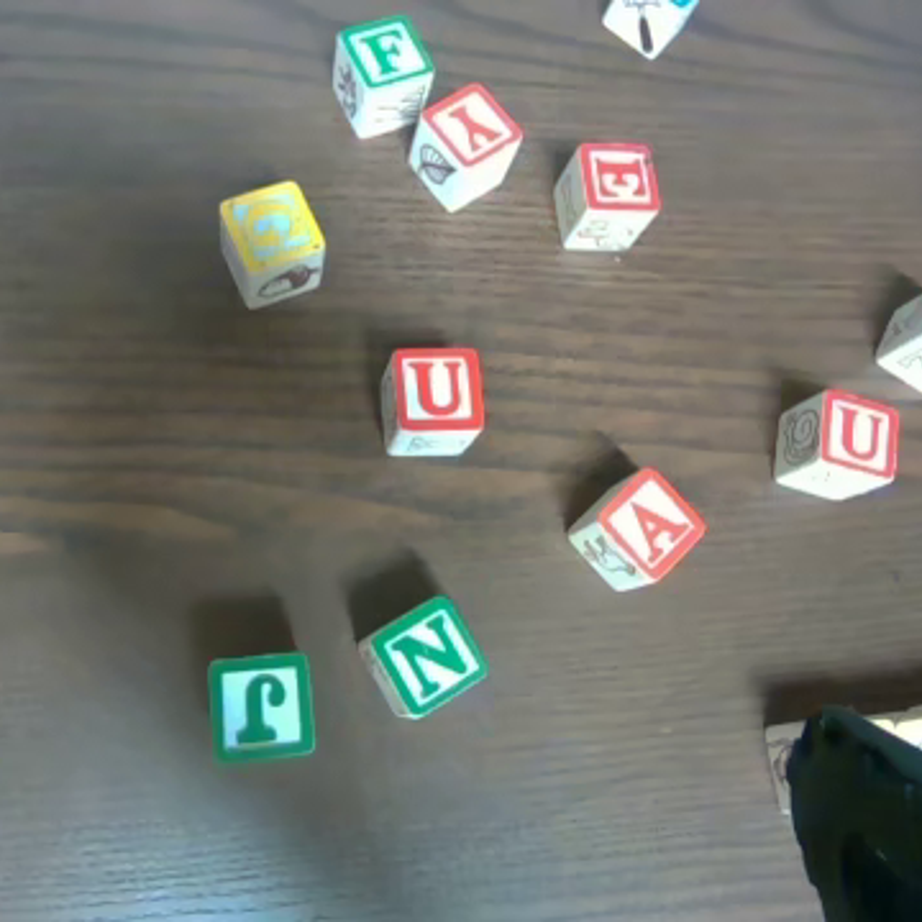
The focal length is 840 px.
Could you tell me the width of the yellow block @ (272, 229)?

Approximately 3.0 cm.

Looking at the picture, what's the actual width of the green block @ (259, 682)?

Approximately 3.0 cm.

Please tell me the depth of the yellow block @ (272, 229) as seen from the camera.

Approximately 29.6 cm.

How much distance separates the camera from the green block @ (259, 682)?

Approximately 25.3 cm.

